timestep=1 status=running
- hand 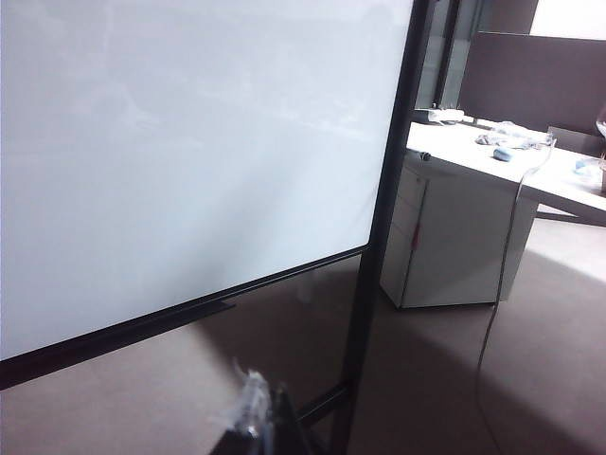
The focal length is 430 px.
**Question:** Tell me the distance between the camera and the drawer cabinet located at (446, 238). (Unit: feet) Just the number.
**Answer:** 5.6

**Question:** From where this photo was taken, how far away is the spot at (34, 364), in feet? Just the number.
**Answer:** 1.4

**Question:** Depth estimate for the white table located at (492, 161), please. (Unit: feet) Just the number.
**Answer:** 3.7

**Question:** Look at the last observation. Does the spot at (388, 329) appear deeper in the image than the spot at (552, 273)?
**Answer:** No.

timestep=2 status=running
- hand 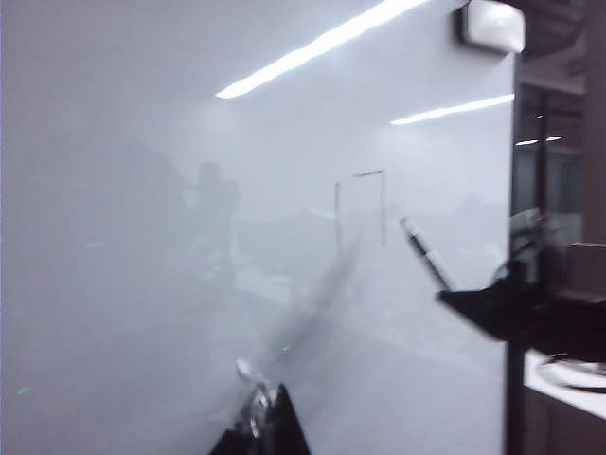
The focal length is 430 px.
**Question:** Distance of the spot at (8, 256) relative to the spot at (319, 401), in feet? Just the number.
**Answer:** 1.2

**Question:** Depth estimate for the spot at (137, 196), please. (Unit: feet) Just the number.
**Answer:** 1.4

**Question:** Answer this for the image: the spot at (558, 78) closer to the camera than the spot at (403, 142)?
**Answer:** No.

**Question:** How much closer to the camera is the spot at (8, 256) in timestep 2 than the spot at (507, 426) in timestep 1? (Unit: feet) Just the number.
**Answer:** 3.0

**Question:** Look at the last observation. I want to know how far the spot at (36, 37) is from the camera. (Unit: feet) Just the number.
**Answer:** 1.3

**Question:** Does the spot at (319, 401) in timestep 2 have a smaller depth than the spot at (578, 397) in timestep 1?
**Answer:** Yes.

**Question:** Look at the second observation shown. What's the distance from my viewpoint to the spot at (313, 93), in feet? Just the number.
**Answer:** 1.8

